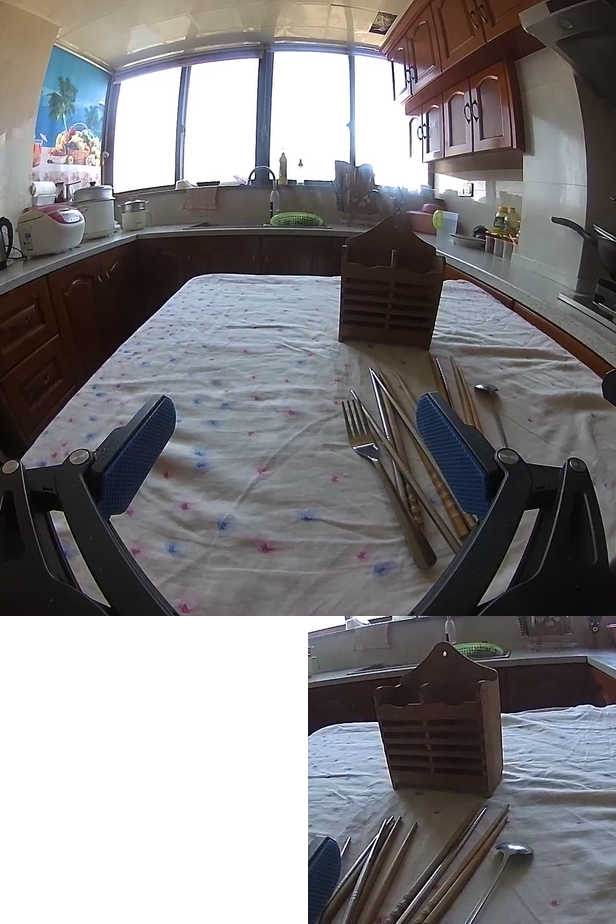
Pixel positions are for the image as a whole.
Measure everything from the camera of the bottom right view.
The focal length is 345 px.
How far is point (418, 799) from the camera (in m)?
0.424
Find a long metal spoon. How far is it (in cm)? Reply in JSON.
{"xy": [476, 916], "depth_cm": 23.1}
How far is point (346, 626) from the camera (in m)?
2.102
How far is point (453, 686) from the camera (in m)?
0.443
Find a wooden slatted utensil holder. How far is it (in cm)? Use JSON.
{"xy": [441, 729], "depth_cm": 40.4}
